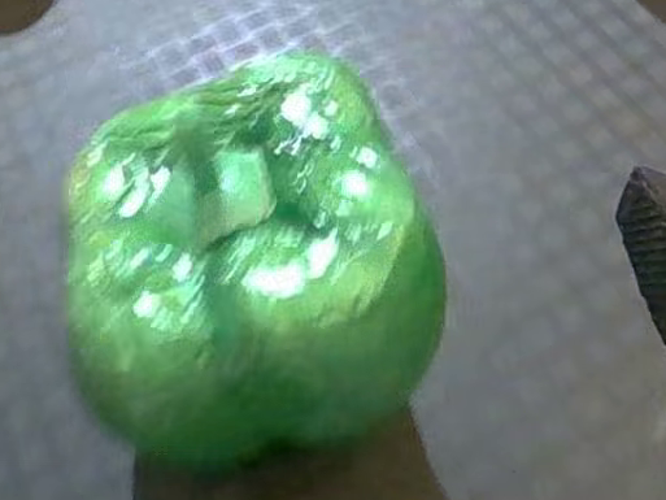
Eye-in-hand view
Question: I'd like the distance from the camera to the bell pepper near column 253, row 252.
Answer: 14.0 centimeters

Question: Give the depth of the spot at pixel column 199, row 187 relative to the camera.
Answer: 14.9 centimeters

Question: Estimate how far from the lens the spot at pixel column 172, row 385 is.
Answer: 14.2 centimeters

